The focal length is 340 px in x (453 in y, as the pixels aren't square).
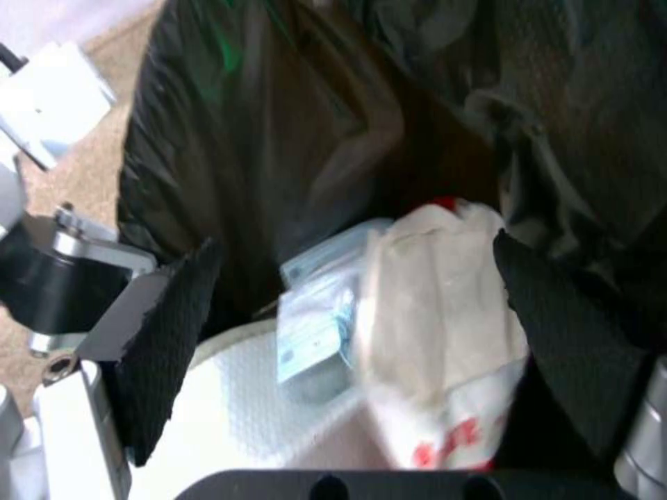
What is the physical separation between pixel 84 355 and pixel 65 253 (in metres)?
0.094

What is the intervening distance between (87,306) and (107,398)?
0.341 ft

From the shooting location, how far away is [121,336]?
2.91 inches

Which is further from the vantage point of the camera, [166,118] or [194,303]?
[166,118]

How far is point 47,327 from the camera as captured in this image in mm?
140

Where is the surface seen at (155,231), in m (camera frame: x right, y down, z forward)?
(-0.095, -0.008, 0.178)

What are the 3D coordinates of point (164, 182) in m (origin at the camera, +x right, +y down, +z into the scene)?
(-0.084, -0.026, 0.167)

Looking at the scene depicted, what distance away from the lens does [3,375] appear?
467 mm

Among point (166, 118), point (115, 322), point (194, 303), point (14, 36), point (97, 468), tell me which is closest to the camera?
point (97, 468)

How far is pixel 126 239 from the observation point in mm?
189

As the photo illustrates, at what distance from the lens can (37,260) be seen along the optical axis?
0.136 metres

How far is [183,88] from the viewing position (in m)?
0.148

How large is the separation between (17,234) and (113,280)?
0.123 ft

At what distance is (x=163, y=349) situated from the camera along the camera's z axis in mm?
85

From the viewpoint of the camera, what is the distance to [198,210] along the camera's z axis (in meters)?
0.176

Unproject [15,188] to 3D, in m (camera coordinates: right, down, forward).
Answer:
(-0.135, -0.020, 0.142)

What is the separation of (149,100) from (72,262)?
0.202ft

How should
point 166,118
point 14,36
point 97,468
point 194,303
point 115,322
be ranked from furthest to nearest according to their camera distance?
point 14,36 > point 166,118 > point 194,303 > point 115,322 > point 97,468

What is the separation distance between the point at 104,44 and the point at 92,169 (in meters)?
0.242

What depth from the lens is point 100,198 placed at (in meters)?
0.559

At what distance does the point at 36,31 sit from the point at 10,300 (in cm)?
71.4

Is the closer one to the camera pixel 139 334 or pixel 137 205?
pixel 139 334
